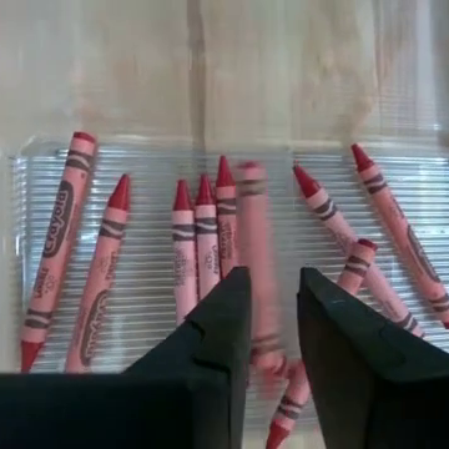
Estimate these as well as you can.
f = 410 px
The approach-axis offset between the TCP and the blurred red crayon at pixel (258, 213) is 66 millimetres.
The lateral shift required before the jaws line up with the blurred red crayon at pixel (258, 213) is 3 millimetres to the left.
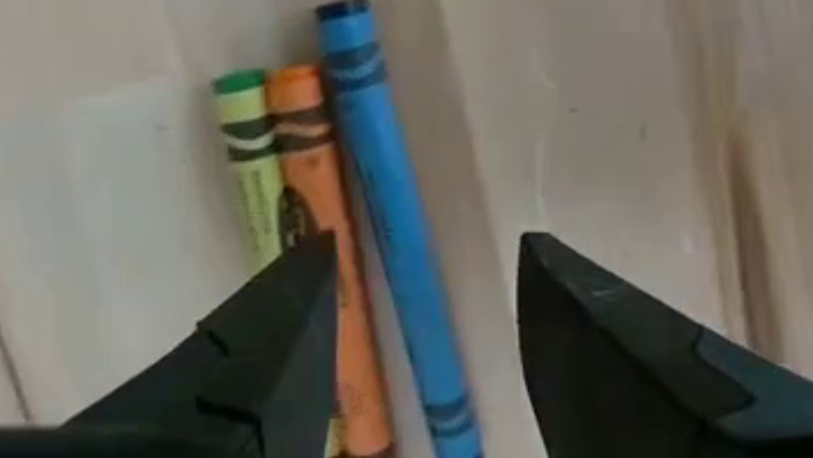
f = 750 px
The approach-axis offset between the TCP and the blue crayon at pixel (399, 288) is 9 millimetres.
The lateral shift required before the jaws line up with the blue crayon at pixel (399, 288) is 5 millimetres to the left.
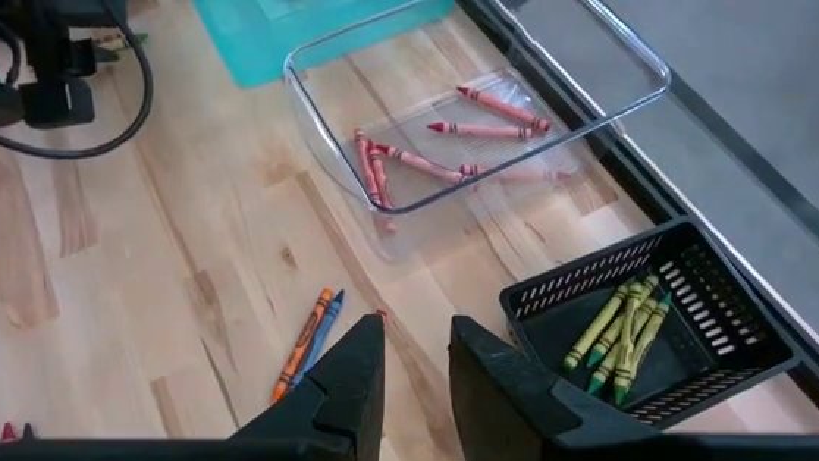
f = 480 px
The approach-axis offset between the TCP and the black bin at pixel (634, 331) is 204 millimetres.
The lateral shift required before the jaws line up with the black bin at pixel (634, 331) is 172 millimetres to the right.
